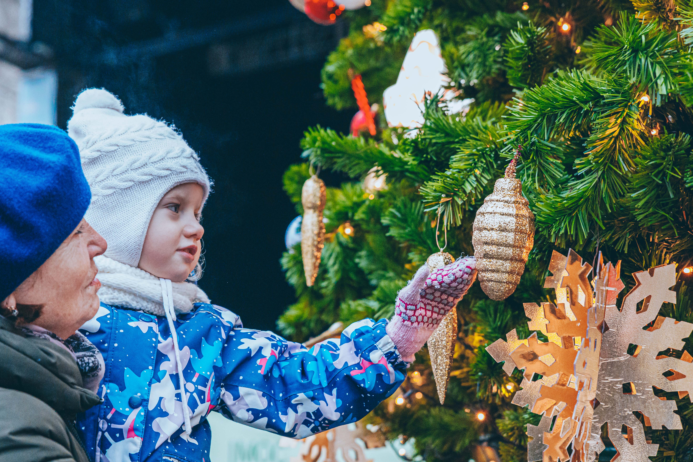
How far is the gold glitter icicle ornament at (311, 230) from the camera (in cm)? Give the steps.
Opposite edges: (313, 175), (313, 284)
Actual size ~ 15.0 cm
Size in pixels = 284 - 175 = 109 px
Focal length ~ 2010 px
Distance = focal length * actual size / size in pixels = 2010 * 15.0 / 109 = 276.6 cm
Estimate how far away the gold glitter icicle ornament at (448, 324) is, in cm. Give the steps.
Opposite edges: (441, 252), (443, 403)
Actual size ~ 18.7 cm
Size in pixels = sqrt((443 - 441)**2 + (403 - 252)**2) = 151 px
Distance = focal length * actual size / size in pixels = 2010 * 18.7 / 151 = 248.9 cm
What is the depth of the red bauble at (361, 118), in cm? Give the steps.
Opposite edges: (373, 104), (373, 135)
Actual size ~ 4.7 cm
Size in pixels = 135 - 104 = 31 px
Distance = focal length * actual size / size in pixels = 2010 * 4.7 / 31 = 304.7 cm
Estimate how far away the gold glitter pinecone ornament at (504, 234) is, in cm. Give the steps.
Opposite edges: (512, 159), (511, 294)
Actual size ~ 15.7 cm
Size in pixels = sqrt((512 - 511)**2 + (294 - 159)**2) = 135 px
Distance = focal length * actual size / size in pixels = 2010 * 15.7 / 135 = 233.8 cm
